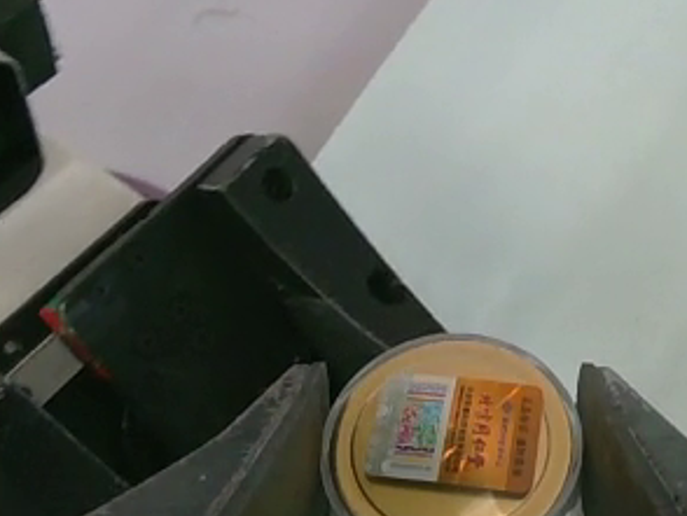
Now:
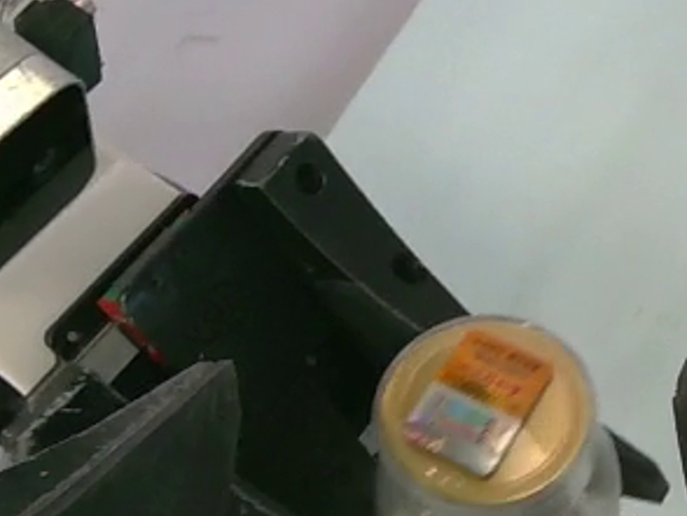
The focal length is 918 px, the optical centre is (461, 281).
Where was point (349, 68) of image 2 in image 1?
[373, 46]
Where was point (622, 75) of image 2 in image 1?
[641, 68]
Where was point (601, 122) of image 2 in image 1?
[616, 117]
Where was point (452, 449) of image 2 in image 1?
moved
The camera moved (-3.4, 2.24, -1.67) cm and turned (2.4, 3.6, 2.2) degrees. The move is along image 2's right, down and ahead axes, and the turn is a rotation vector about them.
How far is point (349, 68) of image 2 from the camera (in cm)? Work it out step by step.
In image 1: (373, 46)
Lens distortion: small
Corrected for the turn = (373, 46) rotated by (-2.4, -3.6, -2.2) degrees = (307, 89)
Parallax in x = 307 - 349 = -42 px
Pixels from centre = 307 - 461 = -154 px
Depth = (focal length × move right - pixels from centre × move ahead) / parallax = (918 × (-3.4) - (-154) × (-1.67)) / (-42) = (-3121.2 - 257.18) / (-42) = -3378.38 / (-42) = 80.4 cm
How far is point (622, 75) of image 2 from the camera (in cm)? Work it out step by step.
In image 1: (641, 68)
Lens distortion: small
Corrected for the turn = (641, 68) rotated by (-2.4, -3.6, -2.2) degrees = (573, 105)
Parallax in x = 573 - 622 = -49 px
Pixels from centre = 573 - 461 = 112 px
Depth = (focal length × move right - pixels from centre × move ahead) / parallax = (918 × (-3.4) - 112 × (-1.67)) / (-49) = (-3121.2 - (-187.04)) / (-49) = -2934.16 / (-49) = 59.9 cm
